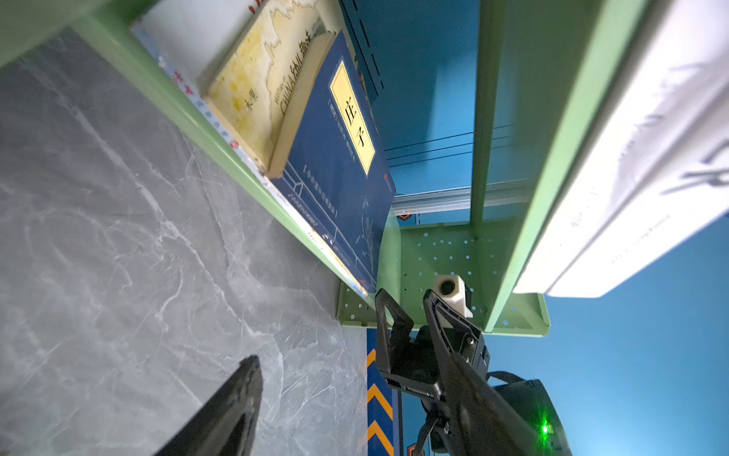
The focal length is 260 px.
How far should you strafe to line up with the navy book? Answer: Left: 12mm
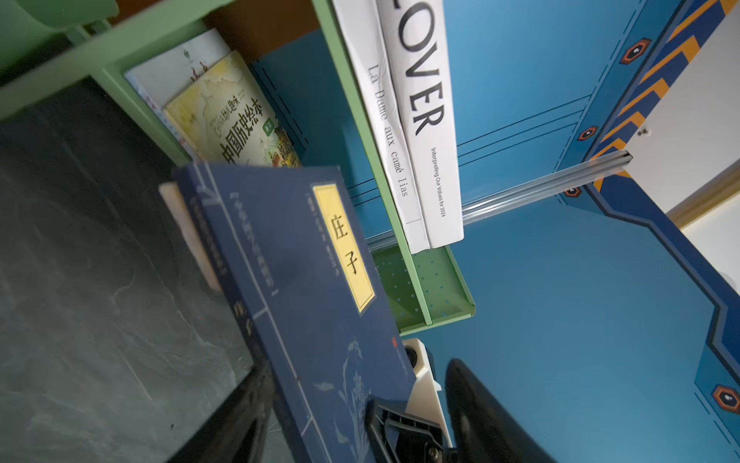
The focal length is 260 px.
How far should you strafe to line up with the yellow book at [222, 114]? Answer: Left: 141mm
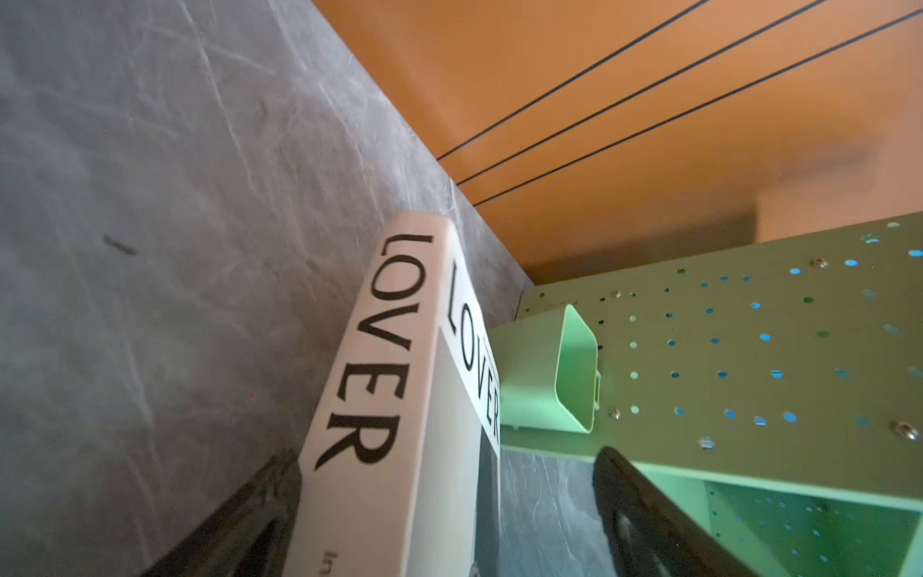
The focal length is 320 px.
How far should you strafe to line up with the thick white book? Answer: Left: 14mm
